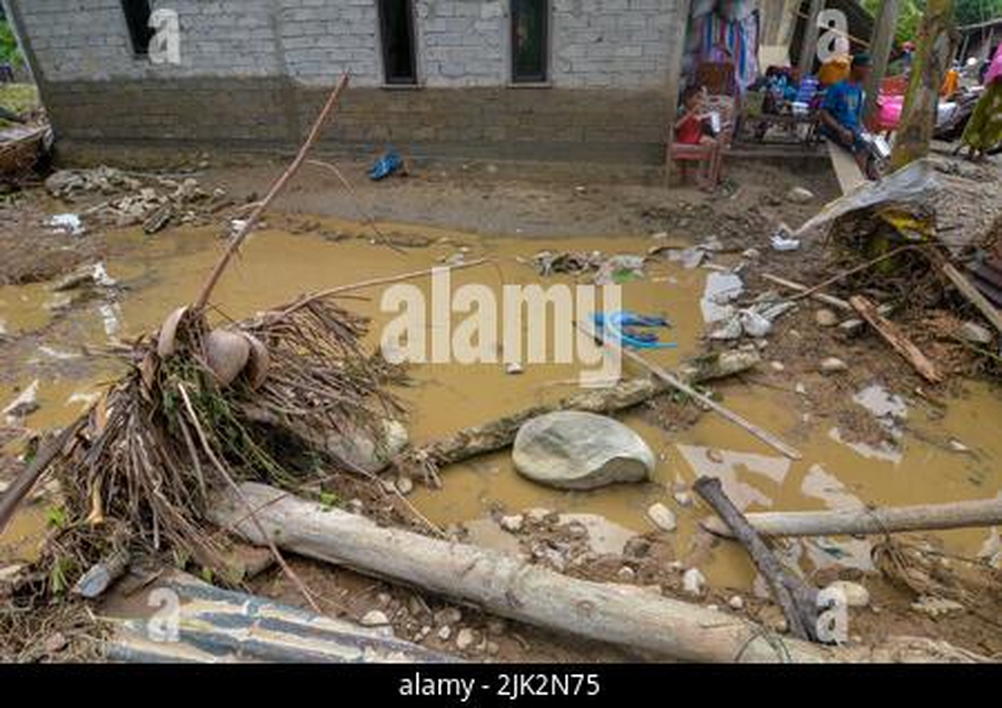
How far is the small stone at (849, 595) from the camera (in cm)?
262.9
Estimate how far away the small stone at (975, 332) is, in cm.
415.2
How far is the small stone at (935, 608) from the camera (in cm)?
258.0
